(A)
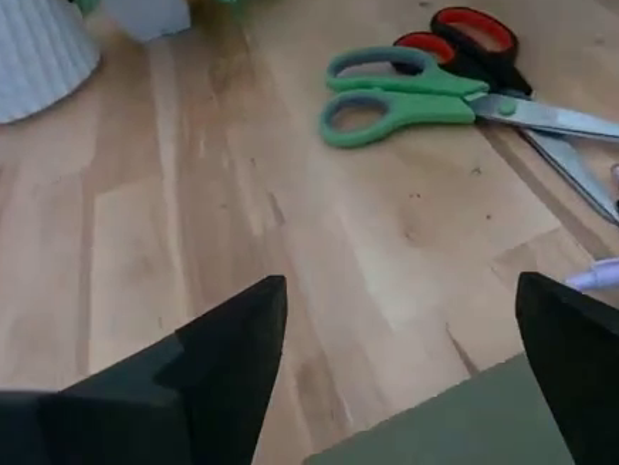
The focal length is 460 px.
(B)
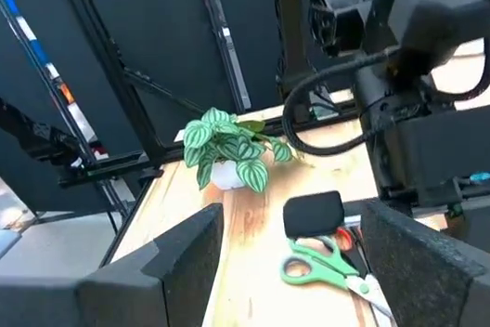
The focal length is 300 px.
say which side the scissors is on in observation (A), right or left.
right
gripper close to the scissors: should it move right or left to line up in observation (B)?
right
